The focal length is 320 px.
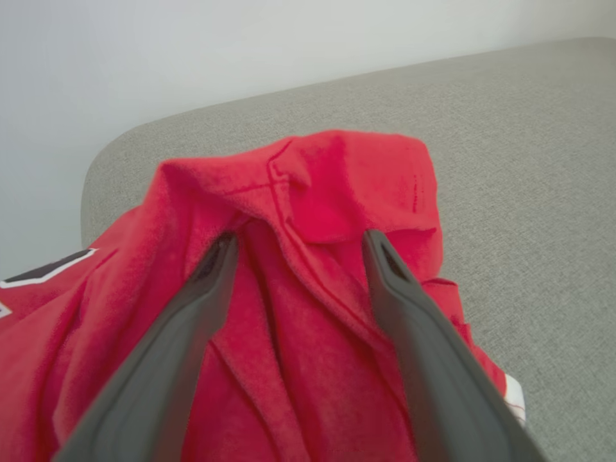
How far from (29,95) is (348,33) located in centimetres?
41.5

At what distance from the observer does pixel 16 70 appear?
0.316 m

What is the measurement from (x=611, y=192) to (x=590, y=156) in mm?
47

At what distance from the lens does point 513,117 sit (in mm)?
344

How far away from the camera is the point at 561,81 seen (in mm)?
400

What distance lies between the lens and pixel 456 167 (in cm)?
28.6

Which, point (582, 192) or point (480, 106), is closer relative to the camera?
point (582, 192)

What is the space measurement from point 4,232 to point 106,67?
34.6cm

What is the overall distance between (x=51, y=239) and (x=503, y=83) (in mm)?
726

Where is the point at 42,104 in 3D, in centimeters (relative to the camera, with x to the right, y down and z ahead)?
(-32.6, -15.6, 35.5)

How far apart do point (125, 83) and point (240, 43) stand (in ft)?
0.508

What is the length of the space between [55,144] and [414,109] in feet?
1.511

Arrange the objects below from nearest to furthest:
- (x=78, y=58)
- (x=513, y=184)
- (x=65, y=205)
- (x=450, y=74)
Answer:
(x=513, y=184) < (x=78, y=58) < (x=450, y=74) < (x=65, y=205)

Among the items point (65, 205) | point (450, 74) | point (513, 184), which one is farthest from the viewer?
point (65, 205)

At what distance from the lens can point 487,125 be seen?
0.331 metres

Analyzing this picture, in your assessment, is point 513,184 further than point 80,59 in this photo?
No

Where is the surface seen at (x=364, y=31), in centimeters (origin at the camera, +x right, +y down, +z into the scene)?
(8.0, -28.1, 45.0)

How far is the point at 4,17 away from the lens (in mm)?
277

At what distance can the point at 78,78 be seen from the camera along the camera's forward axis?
0.351 m

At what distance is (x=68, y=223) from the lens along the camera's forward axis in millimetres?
510

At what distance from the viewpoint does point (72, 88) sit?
35.7cm

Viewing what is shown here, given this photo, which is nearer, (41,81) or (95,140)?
(41,81)

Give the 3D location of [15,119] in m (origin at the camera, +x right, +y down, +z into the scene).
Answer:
(-0.362, -0.139, 0.354)
